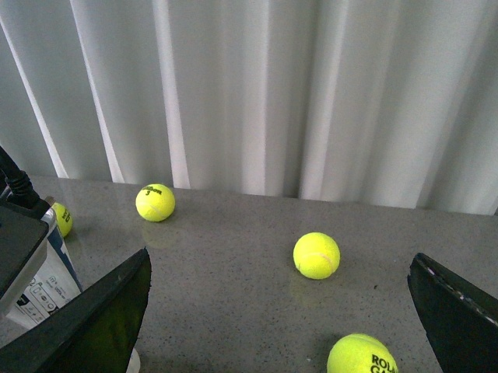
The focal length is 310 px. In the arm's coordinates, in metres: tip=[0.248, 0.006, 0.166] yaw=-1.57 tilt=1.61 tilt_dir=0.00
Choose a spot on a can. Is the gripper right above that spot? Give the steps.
Can: pixel (42, 284)
Where the gripper would land: below the image
Error right in the image ≈ -0.166 m
Error up in the image ≈ 0.094 m
Image right, in the arm's axes = (cos(yaw), sin(yaw)) = (cos(-1.57), sin(-1.57)) = (0.001, -1.000)
Image up, in the arm's axes = (-sin(yaw), cos(yaw)) = (1.000, 0.001)
Move = error right · image right + error up · image up = -0.166 · (0.001, -1.000) + 0.094 · (1.000, 0.001) = (0.094, 0.166) m
Goal = tip + move = (0.248, 0.006) + (0.094, 0.166) = (0.342, 0.172) m
Distance to move = √(0.094² + 0.166²) = 0.191 m
Lined up (within 0.02 m)? 0.191 ≥ 0.02, so no
